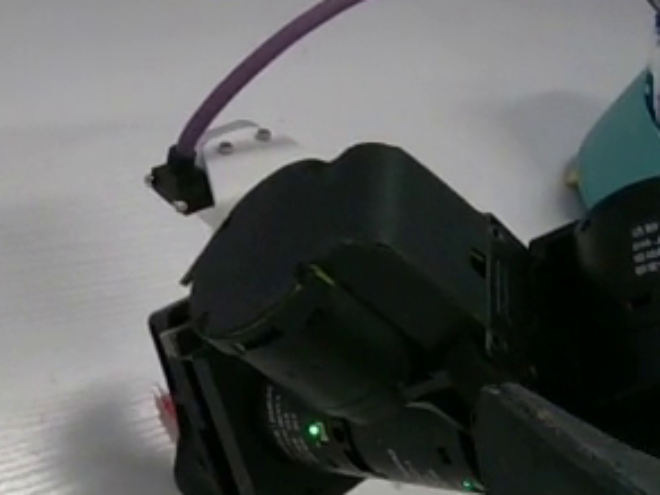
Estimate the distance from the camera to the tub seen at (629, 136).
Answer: Maybe 604 millimeters.
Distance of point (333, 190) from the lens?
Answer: The camera is 227 millimeters from point (333, 190).
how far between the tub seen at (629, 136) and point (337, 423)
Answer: approx 390 millimeters
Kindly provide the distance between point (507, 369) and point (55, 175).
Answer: About 334 millimeters apart.
